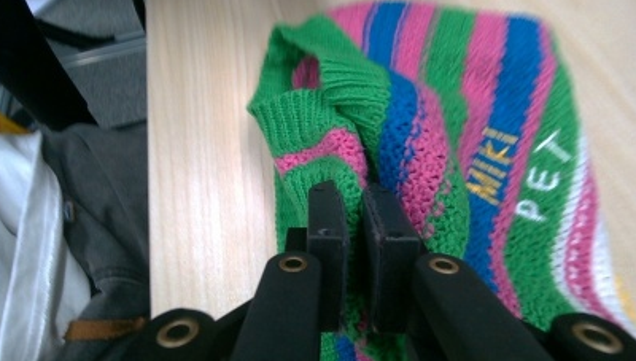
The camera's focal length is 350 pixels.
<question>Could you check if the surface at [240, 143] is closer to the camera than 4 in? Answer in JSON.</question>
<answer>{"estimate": false}</answer>
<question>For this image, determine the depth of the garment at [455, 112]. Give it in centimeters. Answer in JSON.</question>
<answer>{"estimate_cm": 13.1}</answer>
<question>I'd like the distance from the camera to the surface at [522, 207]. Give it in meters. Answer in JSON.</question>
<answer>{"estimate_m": 0.128}</answer>
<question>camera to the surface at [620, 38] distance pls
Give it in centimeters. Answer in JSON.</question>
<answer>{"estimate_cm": 18.0}</answer>
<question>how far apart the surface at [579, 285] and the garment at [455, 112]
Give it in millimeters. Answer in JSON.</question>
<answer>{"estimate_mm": 68}</answer>
